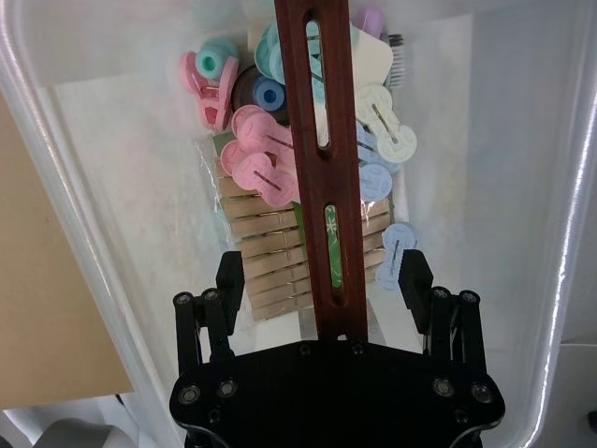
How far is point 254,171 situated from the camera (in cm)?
22.2

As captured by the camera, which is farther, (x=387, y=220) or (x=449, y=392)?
(x=387, y=220)

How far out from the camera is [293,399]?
107 millimetres

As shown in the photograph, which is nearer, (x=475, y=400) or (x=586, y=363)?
(x=475, y=400)

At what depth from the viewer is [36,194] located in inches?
12.85

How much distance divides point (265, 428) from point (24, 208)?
341 millimetres

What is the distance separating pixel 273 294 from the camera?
11.03 inches

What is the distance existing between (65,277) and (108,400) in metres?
0.35

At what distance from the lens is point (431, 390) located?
109 millimetres

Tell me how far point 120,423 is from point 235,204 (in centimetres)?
53.4

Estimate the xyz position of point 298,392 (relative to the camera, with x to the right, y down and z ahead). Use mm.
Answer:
(0, 50, 109)

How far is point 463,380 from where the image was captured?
11.1 centimetres

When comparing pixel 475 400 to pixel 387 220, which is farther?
pixel 387 220

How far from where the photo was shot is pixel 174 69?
239 mm

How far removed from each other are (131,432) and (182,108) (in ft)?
1.75

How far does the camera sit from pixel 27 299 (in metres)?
0.37

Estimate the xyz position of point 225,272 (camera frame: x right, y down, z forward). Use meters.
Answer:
(-0.033, 0.022, 0.165)
